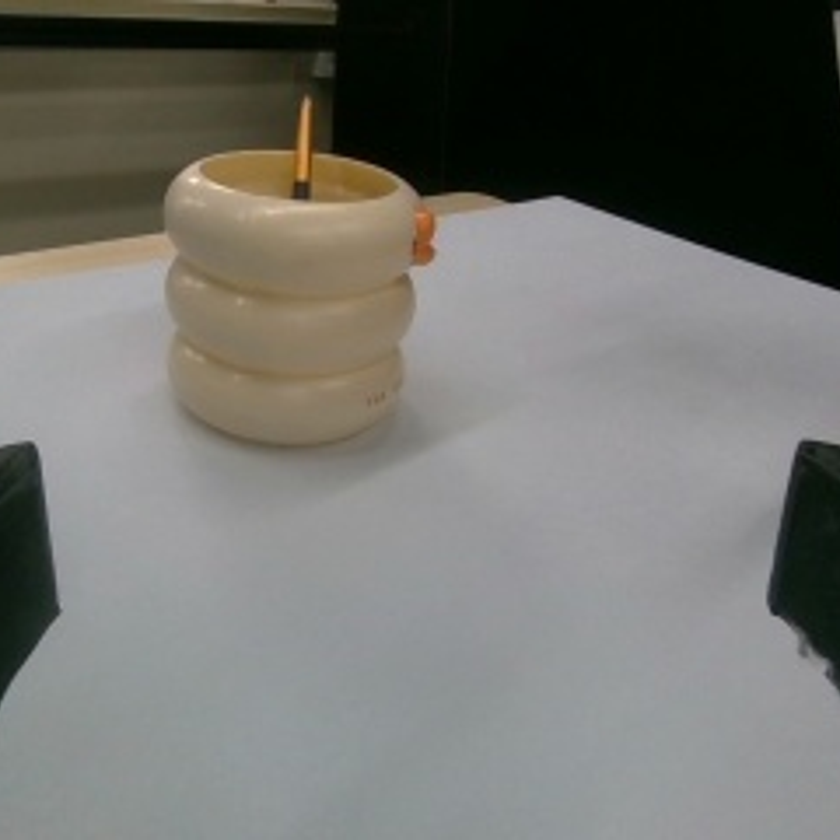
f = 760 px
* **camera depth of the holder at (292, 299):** 27.5 centimetres
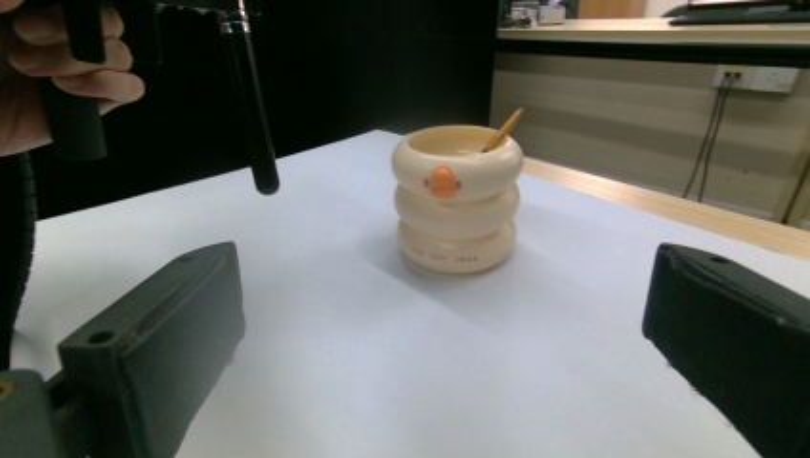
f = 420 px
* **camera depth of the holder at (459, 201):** 29.6 centimetres
